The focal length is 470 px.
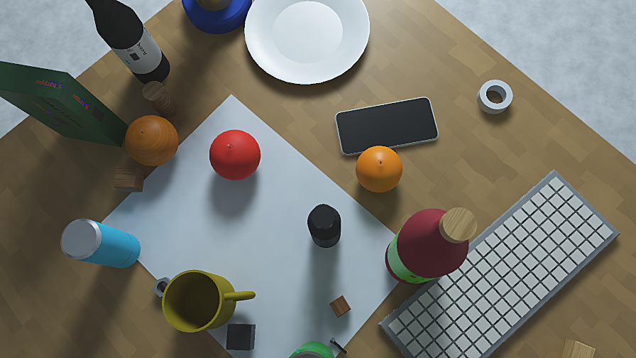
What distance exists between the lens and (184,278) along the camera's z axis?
65.5cm

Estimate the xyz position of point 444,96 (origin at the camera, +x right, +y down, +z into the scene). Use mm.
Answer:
(208, -135, 778)

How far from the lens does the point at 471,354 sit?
65.7cm

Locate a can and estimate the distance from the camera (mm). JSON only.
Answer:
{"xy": [99, 243], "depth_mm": 603}

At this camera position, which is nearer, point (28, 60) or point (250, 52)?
point (250, 52)

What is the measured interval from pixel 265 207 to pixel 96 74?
0.380m

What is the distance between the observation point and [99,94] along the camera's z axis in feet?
2.644

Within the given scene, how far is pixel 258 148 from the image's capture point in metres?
0.717

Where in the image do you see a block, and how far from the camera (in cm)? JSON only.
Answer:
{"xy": [340, 306], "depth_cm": 67.4}

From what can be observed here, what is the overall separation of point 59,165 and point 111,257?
22.8cm

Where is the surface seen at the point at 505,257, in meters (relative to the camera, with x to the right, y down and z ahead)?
(0.273, 0.115, 0.692)

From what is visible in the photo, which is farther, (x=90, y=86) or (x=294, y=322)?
(x=90, y=86)

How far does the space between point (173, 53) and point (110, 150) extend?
0.198 m

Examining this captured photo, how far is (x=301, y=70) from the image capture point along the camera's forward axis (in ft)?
2.593

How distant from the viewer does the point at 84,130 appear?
0.720 meters

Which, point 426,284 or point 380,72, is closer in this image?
point 426,284

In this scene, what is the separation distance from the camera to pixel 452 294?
67.9cm

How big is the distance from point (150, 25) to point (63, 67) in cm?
116.1

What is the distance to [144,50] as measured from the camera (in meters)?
0.721

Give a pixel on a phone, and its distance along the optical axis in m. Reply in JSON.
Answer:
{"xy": [386, 126], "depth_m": 0.760}
